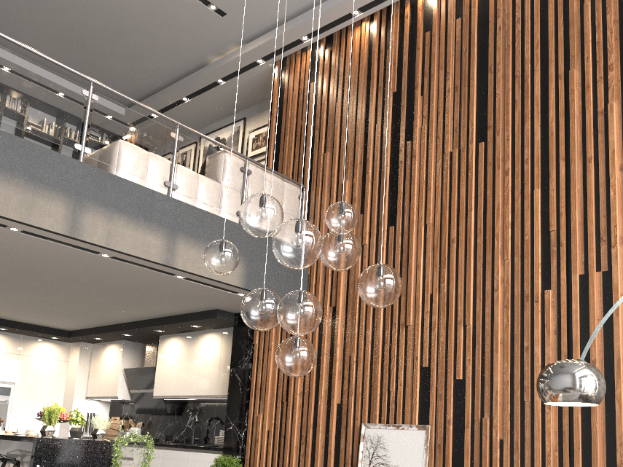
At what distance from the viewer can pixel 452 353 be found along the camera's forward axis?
17.4ft

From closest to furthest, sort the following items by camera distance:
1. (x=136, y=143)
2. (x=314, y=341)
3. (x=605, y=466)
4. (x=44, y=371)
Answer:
(x=605, y=466), (x=136, y=143), (x=314, y=341), (x=44, y=371)

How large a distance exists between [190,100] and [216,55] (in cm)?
89

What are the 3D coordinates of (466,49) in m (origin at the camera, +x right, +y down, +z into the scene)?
(1.44, -1.67, 6.17)

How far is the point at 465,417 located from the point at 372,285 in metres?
2.34

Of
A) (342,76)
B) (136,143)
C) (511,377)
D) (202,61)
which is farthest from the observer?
(202,61)

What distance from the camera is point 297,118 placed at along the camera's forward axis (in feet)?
24.9

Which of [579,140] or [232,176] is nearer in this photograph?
[579,140]

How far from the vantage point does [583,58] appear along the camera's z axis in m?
5.36

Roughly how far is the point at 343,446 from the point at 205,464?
6.24 ft

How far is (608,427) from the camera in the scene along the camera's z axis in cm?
432

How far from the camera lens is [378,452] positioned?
5452 millimetres

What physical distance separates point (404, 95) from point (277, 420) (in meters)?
3.52

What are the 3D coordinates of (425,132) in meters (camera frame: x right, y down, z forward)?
(1.08, -0.94, 6.22)

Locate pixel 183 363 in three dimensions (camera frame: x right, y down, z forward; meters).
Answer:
(-1.60, 1.62, 7.90)

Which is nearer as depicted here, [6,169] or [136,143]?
[6,169]

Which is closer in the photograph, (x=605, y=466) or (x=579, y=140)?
(x=605, y=466)

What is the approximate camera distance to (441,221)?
582 cm

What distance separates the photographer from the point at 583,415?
445 centimetres

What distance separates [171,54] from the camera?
8.48 meters

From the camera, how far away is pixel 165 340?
8291 millimetres

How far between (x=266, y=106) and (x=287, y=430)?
14.7 ft

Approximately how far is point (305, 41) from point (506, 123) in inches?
117
